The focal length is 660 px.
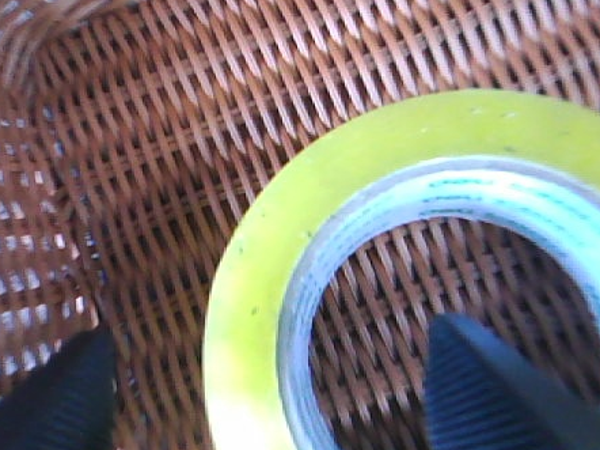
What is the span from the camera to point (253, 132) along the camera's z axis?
0.686 ft

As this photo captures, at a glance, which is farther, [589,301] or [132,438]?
[132,438]

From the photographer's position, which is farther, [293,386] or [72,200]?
[72,200]

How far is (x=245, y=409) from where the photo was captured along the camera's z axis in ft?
0.475

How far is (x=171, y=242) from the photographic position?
20.7 cm

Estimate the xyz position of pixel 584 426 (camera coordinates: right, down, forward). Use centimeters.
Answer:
(3.3, 2.3, 7.9)

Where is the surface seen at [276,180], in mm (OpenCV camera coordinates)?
(-6, -10, 154)

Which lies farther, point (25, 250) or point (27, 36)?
point (27, 36)

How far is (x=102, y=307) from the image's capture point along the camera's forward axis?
20.5cm

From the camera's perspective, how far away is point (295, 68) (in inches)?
8.30

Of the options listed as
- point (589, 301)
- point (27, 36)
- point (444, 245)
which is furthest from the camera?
point (27, 36)

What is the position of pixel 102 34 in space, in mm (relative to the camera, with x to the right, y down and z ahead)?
(-67, -64, 221)

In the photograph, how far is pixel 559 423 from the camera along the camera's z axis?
0.079 metres

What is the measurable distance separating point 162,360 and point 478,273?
0.096 meters

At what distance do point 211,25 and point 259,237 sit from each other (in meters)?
0.097

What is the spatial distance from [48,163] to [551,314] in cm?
16.1

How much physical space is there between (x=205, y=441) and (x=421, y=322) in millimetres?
70

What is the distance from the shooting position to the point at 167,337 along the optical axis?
20.3cm

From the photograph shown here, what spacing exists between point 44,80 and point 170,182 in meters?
0.058

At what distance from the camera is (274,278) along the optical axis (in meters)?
0.150

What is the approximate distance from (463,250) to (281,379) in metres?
0.074

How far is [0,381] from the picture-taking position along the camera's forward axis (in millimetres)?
174

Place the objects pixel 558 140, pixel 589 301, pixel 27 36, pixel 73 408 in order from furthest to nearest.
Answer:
1. pixel 27 36
2. pixel 589 301
3. pixel 558 140
4. pixel 73 408
